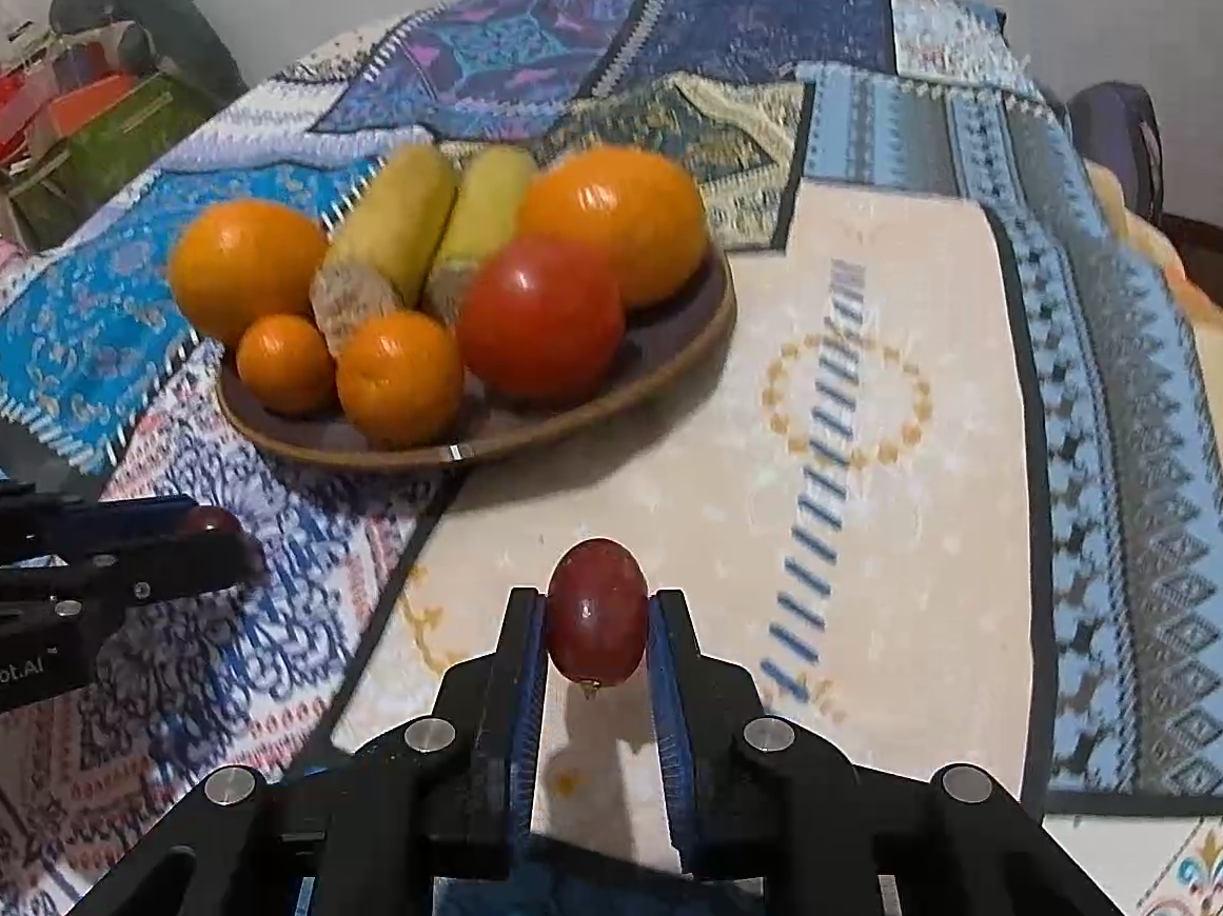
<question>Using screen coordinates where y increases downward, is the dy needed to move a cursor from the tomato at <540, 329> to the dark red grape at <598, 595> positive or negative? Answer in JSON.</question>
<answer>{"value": "positive"}</answer>
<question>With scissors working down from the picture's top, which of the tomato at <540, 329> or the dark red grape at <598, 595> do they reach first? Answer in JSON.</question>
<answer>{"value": "the tomato"}</answer>
